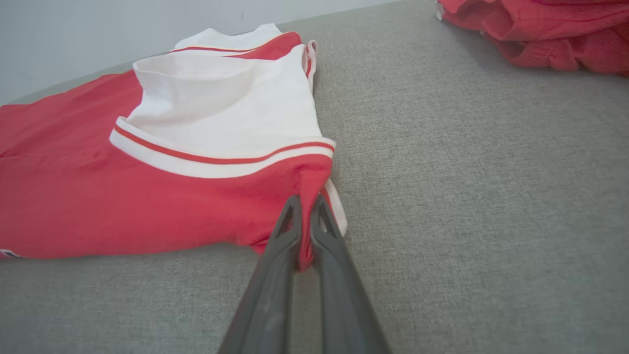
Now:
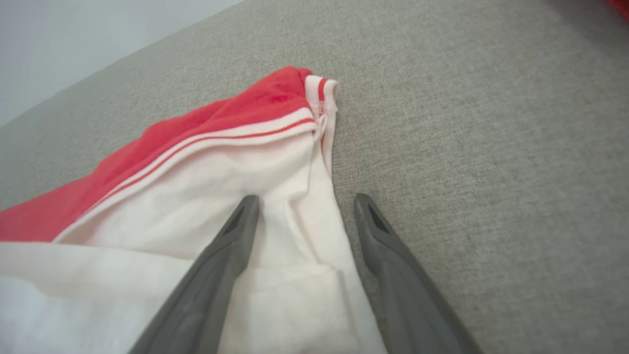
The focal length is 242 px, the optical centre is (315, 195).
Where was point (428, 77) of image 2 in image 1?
[383, 77]
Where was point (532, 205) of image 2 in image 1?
[428, 138]
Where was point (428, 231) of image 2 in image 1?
[368, 148]
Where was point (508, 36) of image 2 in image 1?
[434, 61]
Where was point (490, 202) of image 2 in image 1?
[405, 136]
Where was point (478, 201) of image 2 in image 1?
[399, 135]
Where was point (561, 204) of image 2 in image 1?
[443, 138]
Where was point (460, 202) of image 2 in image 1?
[389, 135]
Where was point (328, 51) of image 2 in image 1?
[324, 59]
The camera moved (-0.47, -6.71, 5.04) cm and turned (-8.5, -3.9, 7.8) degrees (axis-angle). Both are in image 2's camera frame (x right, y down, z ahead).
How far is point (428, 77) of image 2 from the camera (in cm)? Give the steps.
Same point in image 1: (383, 77)
Lens distortion: small
With the camera's turn undone = (383, 77) rotated by (8.5, 3.9, -7.8) degrees = (387, 15)
Parallax in y = 15 − 77 = -62 px
Pixels from centre = 15 − 195 = -180 px
Depth = (focal length × move down − pixels from centre × move ahead) ÷ parallax = (242 × (-6.71) − (-180) × 5.04) ÷ (-62) = (-1623.82 − (-907.2)) ÷ (-62) = -716.62 ÷ (-62) = 11.6 cm
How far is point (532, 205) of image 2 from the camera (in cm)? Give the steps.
Same point in image 1: (428, 138)
Lens distortion: too large to triangulate
Depth ≈ 8.1 cm
